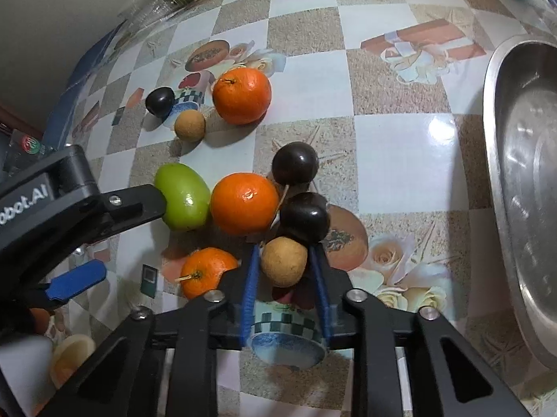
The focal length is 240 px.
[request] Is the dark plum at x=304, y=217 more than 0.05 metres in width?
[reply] No.
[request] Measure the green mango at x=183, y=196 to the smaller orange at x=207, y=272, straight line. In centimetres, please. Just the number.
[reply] 4.5
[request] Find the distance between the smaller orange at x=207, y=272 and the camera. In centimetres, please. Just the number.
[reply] 11.8
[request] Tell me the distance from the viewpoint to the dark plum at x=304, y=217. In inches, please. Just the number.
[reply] 4.6
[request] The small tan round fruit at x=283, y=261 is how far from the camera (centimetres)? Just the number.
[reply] 11.2
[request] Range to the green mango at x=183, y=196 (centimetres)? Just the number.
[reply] 13.2
